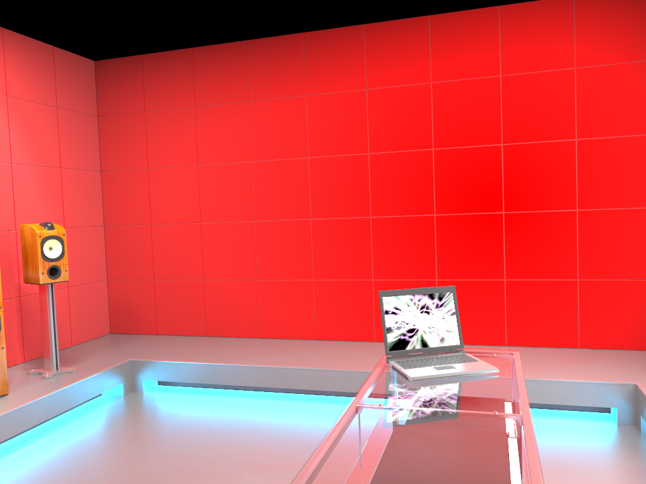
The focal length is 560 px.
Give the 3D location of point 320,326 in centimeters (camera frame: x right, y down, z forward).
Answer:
(-2, 70, 460)

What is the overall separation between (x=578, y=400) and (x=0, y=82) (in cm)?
447

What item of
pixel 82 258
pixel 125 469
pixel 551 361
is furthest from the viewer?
pixel 82 258

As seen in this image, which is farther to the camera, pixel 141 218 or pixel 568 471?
pixel 141 218

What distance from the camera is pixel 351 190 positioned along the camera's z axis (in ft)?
14.6

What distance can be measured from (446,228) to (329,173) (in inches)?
40.1

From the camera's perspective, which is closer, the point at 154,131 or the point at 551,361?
the point at 551,361

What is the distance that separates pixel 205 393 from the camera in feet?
13.5

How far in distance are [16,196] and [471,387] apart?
3.73 metres

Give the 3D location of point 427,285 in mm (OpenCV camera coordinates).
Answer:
(807, 334, 4323)

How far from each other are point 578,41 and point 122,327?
4423mm

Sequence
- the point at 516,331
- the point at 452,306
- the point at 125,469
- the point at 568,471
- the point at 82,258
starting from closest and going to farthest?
1. the point at 452,306
2. the point at 568,471
3. the point at 125,469
4. the point at 516,331
5. the point at 82,258

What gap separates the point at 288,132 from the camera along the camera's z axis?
4.57m

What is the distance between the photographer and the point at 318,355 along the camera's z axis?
4114mm

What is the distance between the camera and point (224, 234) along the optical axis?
15.7 ft

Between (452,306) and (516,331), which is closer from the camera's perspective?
(452,306)

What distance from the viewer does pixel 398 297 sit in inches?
90.1

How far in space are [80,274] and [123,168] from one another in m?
1.01

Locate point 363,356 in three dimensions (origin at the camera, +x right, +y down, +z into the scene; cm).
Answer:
(29, 83, 405)

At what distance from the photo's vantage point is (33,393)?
11.4 ft

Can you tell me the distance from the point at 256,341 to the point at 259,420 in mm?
1149

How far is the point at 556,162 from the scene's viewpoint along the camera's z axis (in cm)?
400

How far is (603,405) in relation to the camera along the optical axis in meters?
3.28
